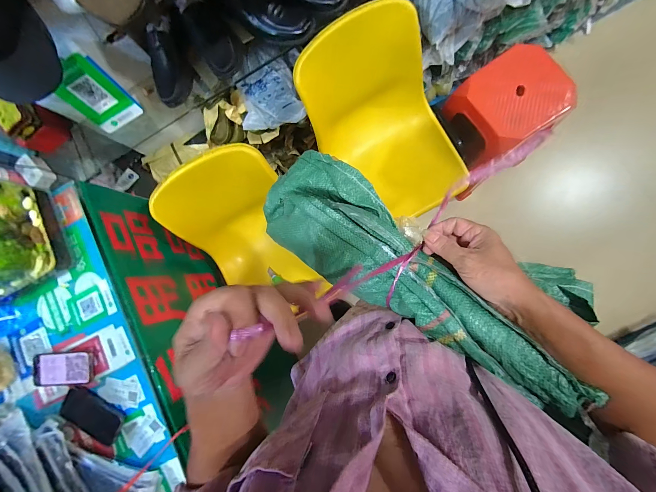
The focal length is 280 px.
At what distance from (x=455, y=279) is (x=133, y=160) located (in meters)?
1.188

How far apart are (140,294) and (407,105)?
0.952 metres

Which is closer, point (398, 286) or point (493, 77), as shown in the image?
point (398, 286)

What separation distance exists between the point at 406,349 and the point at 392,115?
813 millimetres

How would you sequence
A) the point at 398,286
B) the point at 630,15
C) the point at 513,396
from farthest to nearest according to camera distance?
the point at 630,15, the point at 398,286, the point at 513,396

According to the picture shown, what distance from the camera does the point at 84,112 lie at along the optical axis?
2.263ft

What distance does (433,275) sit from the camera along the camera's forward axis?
1.089ft

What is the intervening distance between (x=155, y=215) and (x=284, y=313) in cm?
72.3

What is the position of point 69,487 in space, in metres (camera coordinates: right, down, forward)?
(-0.508, 0.475, 0.542)

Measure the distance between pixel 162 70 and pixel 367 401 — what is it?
2.735 ft

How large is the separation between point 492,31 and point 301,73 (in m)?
0.834

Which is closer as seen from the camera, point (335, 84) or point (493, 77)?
point (335, 84)

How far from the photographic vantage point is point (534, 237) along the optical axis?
1505 mm

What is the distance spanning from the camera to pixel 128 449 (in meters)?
0.610

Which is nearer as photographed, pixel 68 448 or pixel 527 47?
pixel 68 448

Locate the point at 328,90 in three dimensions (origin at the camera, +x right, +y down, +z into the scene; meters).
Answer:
(0.001, -0.437, 0.775)

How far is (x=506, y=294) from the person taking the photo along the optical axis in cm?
29.1

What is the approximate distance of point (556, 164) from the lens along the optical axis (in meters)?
1.378

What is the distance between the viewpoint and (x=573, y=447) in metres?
0.218

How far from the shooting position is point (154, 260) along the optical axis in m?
0.806

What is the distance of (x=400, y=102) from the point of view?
87.7cm

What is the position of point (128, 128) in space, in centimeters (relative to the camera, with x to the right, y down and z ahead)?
(-62.6, -36.8, 86.3)

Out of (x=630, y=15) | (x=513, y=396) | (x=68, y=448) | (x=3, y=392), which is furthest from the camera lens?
(x=630, y=15)
